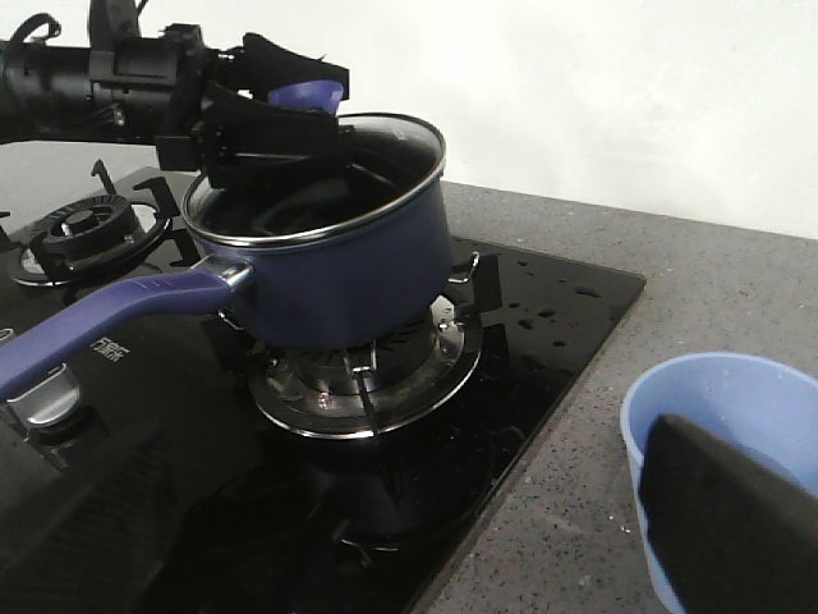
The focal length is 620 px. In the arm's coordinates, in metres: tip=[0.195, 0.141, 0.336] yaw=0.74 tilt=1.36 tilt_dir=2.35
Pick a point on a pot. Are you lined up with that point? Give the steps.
Pot: at (347, 274)
Going straight down, the gripper lands: below the picture
Error right in the picture ≈ -0.049 m
Error up in the picture ≈ 0.213 m
Picture right, in the arm's axes = (cos(yaw), sin(yaw)) = (cos(0.74), sin(0.74)) = (0.738, 0.674)
Picture up, in the arm's axes = (-sin(yaw), cos(yaw)) = (-0.674, 0.738)
Move = error right * picture right + error up * picture up = -0.049 * (0.738, 0.674) + 0.213 * (-0.674, 0.738) = (-0.180, 0.124) m
Target = tip + move = (0.195, 0.141) + (-0.180, 0.124) = (0.015, 0.265) m
Distance to move = sqrt((-0.180)^2 + 0.124^2) = 0.219 m
Lined up (within 0.02 m)? 0.219 >= 0.02, so no
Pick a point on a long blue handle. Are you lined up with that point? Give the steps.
Long blue handle: at (104, 321)
Going straight down, the gripper lands: below the picture
Error right in the picture ≈ -0.148 m
Error up in the picture ≈ 0.153 m
Picture right, in the arm's axes = (cos(yaw), sin(yaw)) = (cos(0.74), sin(0.74)) = (0.738, 0.674)
Picture up, in the arm's axes = (-sin(yaw), cos(yaw)) = (-0.674, 0.738)
Move = error right * picture right + error up * picture up = -0.148 * (0.738, 0.674) + 0.153 * (-0.674, 0.738) = (-0.212, 0.013) m
Target = tip + move = (0.195, 0.141) + (-0.212, 0.013) = (-0.017, 0.154) m
Distance to move = sqrt((-0.212)^2 + 0.013^2) = 0.212 m
Lined up (within 0.02 m)? 0.212 >= 0.02, so no
